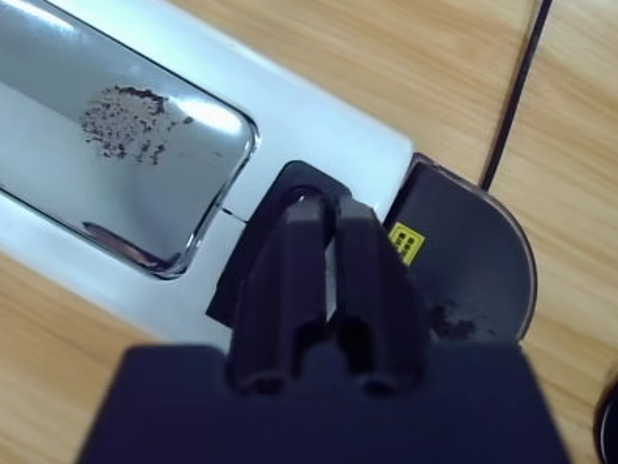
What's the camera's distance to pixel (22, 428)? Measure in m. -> 0.344 m or so.
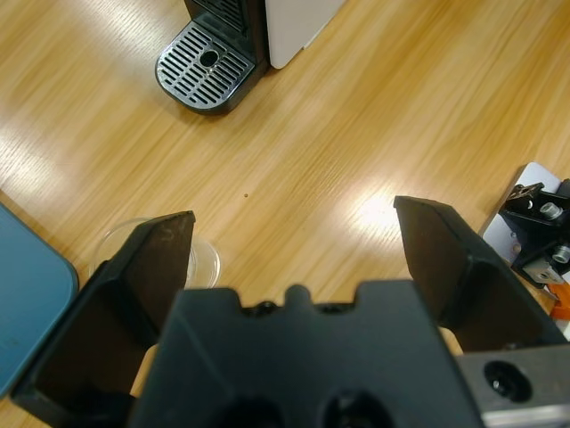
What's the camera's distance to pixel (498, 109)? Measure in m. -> 0.294 m or so.
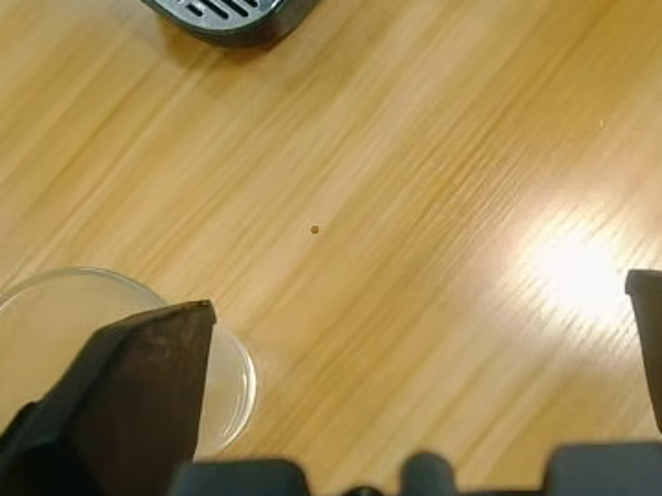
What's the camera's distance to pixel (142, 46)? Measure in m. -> 0.293 m or so.
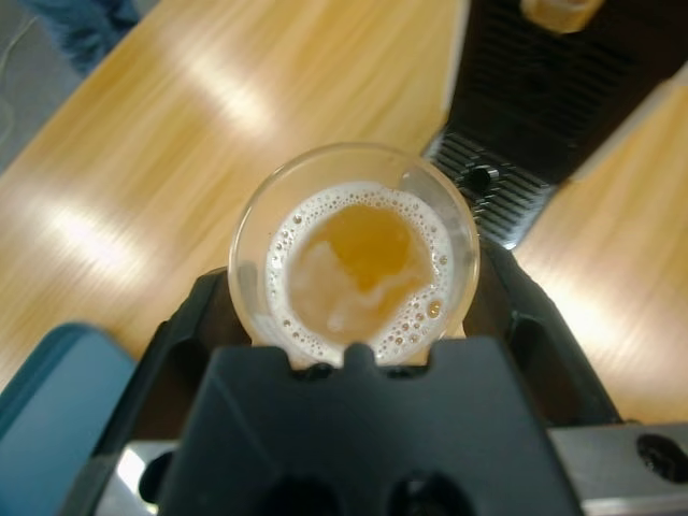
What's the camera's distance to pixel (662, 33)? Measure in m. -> 0.104 m or so.
